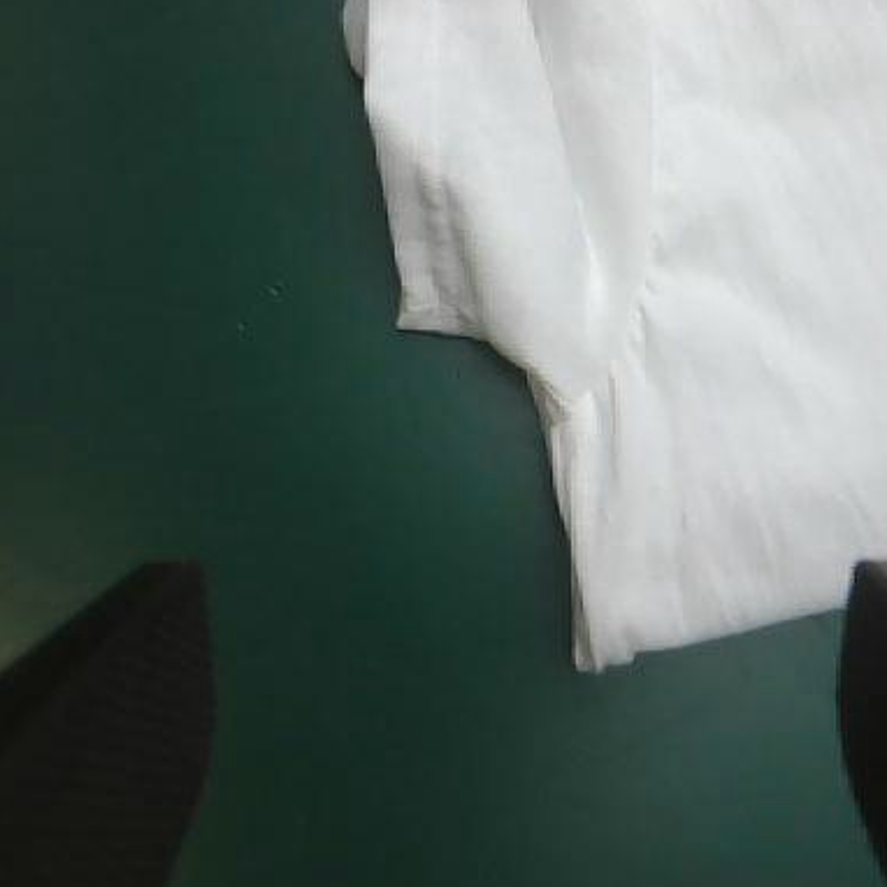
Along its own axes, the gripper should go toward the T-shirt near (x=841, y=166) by 9cm to the right and 0cm up.
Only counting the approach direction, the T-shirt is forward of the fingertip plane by 23cm.
